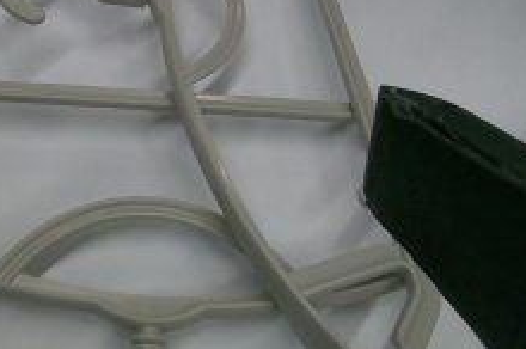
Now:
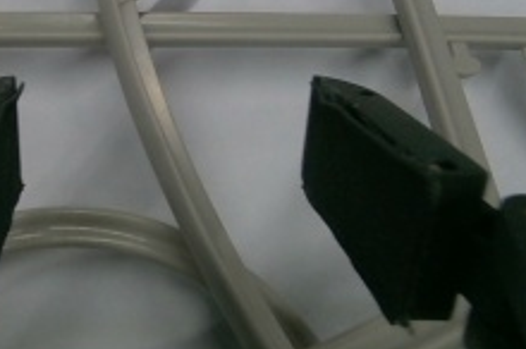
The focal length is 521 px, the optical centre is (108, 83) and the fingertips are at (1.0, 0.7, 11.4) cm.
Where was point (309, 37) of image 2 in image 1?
[297, 113]
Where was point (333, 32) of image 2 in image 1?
[312, 111]
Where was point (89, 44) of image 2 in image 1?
[163, 109]
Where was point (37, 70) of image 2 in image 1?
[128, 125]
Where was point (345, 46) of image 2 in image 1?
[321, 120]
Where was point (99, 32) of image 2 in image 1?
[170, 102]
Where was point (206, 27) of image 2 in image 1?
[236, 103]
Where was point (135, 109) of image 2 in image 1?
[196, 147]
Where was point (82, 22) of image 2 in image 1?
[159, 96]
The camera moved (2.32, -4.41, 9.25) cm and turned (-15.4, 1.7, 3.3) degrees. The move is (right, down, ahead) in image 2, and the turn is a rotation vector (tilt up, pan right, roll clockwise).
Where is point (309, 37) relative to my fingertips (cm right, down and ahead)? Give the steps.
Same point in image 1: (297, 113)
Lens distortion: small
With the camera's turn undone = (297, 113) rotated by (15.4, -1.7, -3.3) degrees = (281, -39)
Parallax in y = -39 - 37 = -76 px
Pixels from centre = -39 - 83 = -122 px
Depth = (focal length * move down - pixels from centre * move ahead) / parallax = (521 * (-4.41) - (-122) * 9.25) / (-76) = (-2297.61 - (-1128.5)) / (-76) = -1169.11 / (-76) = 15.4 cm
Right of the camera = (x - centre x) * depth / focal length = (309 - 108) * 15.4 / 521 = 5.9 cm
Down from the camera = (y - centre y) * depth / focal length = (37 - 83) * 15.4 / 521 = -1.4 cm
From the fingertips = (right, down, depth) - fingertips = (5.9, -1.4, 15.4) - (1.0, 0.7, 11.4) = (4.9, -2.1, 4.0) cm
Between the fingers? no
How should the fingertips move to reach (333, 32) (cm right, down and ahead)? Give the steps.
Same point in image 1: (312, 111)
Lens distortion: small
With the camera's turn undone = (312, 111) rotated by (15.4, -1.7, -3.3) degrees = (296, -42)
Parallax in y = -42 - 32 = -74 px
Pixels from centre = -42 - 83 = -125 px
Depth = (focal length * move down - pixels from centre * move ahead) / parallax = (521 * (-4.41) - (-125) * 9.25) / (-74) = (-2297.61 - (-1156.25)) / (-74) = -1141.36 / (-74) = 15.4 cm
Right of the camera = (x - centre x) * depth / focal length = (333 - 108) * 15.4 / 521 = 6.7 cm
Down from the camera = (y - centre y) * depth / focal length = (32 - 83) * 15.4 / 521 = -1.5 cm
From the fingertips = (right, down, depth) - fingertips = (6.7, -1.5, 15.4) - (1.0, 0.7, 11.4) = (5.7, -2.2, 4.0) cm
Between the fingers? no
